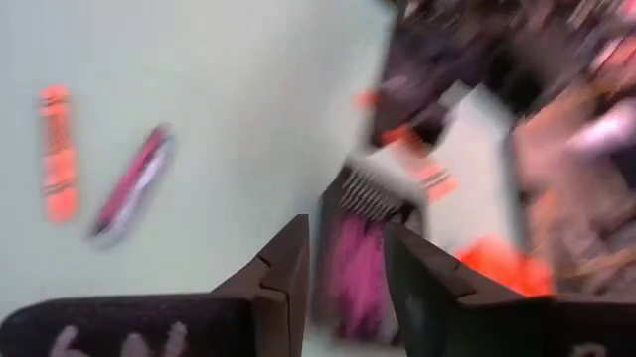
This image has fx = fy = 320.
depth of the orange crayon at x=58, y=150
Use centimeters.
20.4
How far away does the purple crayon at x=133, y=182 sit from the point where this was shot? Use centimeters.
22.0
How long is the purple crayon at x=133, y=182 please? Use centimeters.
9.8
